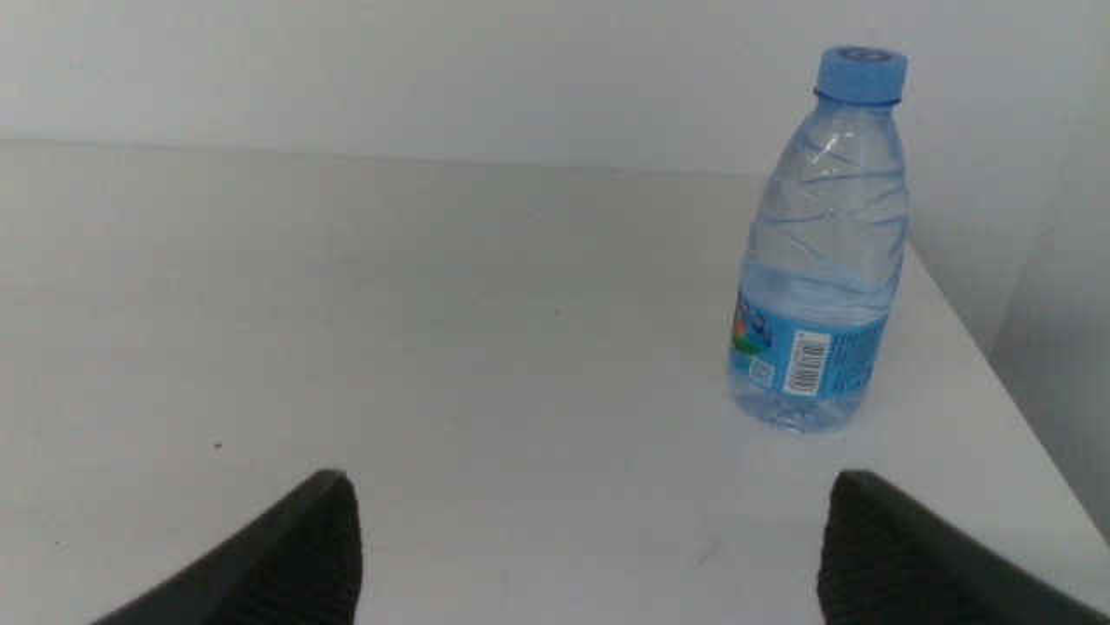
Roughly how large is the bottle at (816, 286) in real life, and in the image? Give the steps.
Actual size ≈ 16.4 cm
Endpoints: (784, 426), (873, 47)
Apparent size = √((873 − 784)² + (426 − 47)²) = 389 px
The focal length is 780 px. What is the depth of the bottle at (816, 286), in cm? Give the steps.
Depth = focal length × actual size / apparent size = 780 × 16.4 / 389 = 32.9 cm
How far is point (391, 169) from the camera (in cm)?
61.0
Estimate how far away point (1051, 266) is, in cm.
60.9
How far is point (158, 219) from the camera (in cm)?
52.6
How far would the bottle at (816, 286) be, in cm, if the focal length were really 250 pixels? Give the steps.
Depth = focal length × actual size / apparent size = 250 × 16.4 / 389 = 10.5 cm
